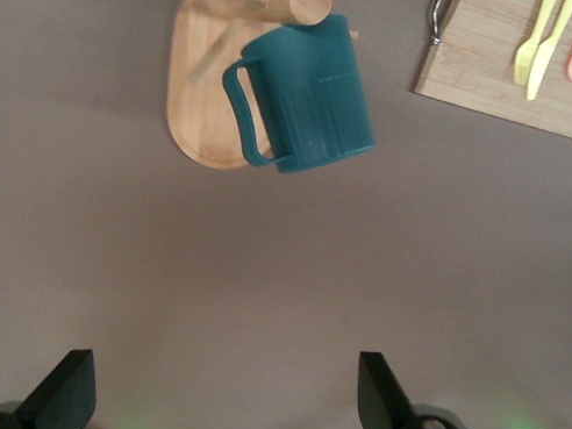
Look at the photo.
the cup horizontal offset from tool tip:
Right 42mm.
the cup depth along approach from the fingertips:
154mm.
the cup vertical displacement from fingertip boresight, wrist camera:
Up 145mm.
